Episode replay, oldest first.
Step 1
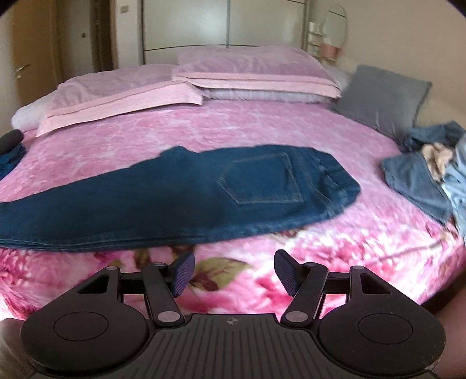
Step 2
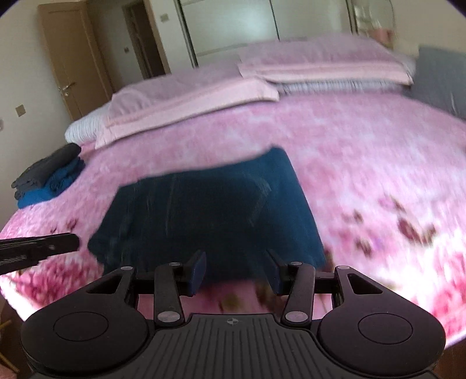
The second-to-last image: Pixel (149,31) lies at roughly 150.5 centimetres from the camera.
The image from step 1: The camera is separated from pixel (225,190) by 37.2 centimetres.
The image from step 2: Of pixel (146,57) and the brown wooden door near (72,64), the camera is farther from pixel (146,57).
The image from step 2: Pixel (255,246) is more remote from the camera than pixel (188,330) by 18.4 centimetres.
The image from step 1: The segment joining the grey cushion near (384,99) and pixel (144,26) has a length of 211.4 centimetres.
